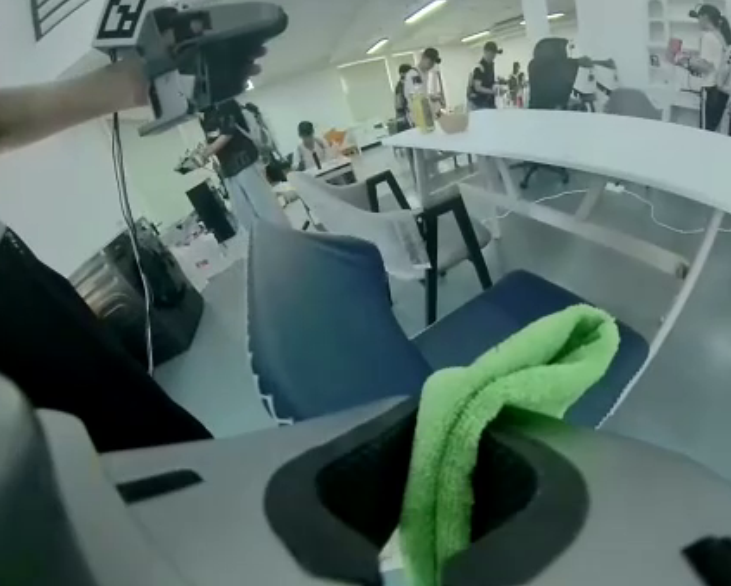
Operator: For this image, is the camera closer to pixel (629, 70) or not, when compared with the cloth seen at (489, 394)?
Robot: no
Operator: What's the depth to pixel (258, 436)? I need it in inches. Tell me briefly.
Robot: Relative to the camera, pixel (258, 436) sits at a depth of 3.0 in.
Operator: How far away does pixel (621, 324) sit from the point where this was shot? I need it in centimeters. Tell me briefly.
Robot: From the lens, pixel (621, 324) is about 36.4 cm away.
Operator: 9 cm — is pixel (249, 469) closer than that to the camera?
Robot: yes
